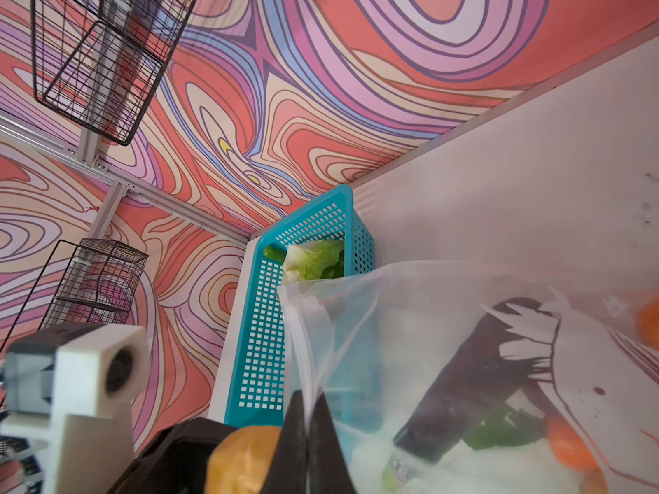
[request] Tell me the distance from the viewpoint to the spot at pixel 286,87.
[A] 246 millimetres [B] 458 millimetres
[reply] [B] 458 millimetres
[request] Looking at this photo, what's the depth of the spot at pixel 335,258?
[A] 417 millimetres [B] 912 millimetres
[reply] [A] 417 millimetres
[request] If I'm looking through this camera, how far away is the spot at pixel 304,413?
[A] 205 millimetres [B] 127 millimetres [C] 332 millimetres [D] 78 millimetres
[reply] [D] 78 millimetres
[request] If I drew a straight line from the spot at pixel 632,36 to the spot at pixel 304,413, how long would it be?
[A] 343 millimetres [B] 230 millimetres [C] 762 millimetres [D] 511 millimetres
[reply] [D] 511 millimetres
